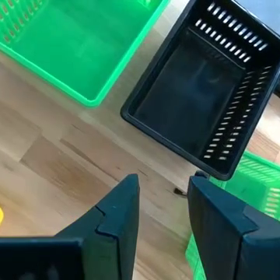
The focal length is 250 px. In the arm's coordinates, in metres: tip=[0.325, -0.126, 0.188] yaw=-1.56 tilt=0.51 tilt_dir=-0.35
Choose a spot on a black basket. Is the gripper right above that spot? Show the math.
Black basket: at (207, 101)
Spot straight below the gripper: (117, 175)
Offset right in the image ≈ 0.097 m
Offset up in the image ≈ 0.084 m
Image right, in the arm's axes = (cos(yaw), sin(yaw)) = (cos(-1.56), sin(-1.56)) = (0.011, -1.000)
Image up, in the arm's axes = (-sin(yaw), cos(yaw)) = (1.000, 0.011)
Move = offset right × image right + offset up × image up = 0.097 × (0.011, -1.000) + 0.084 × (1.000, 0.011) = (0.085, -0.096) m
New position = tip + move = (0.325, -0.126) + (0.085, -0.096) = (0.410, -0.222) m
Distance to move = √(0.085² + (-0.096)²) = 0.128 m
Lined up (within 0.02 m)? 0.128 ≥ 0.02, so no
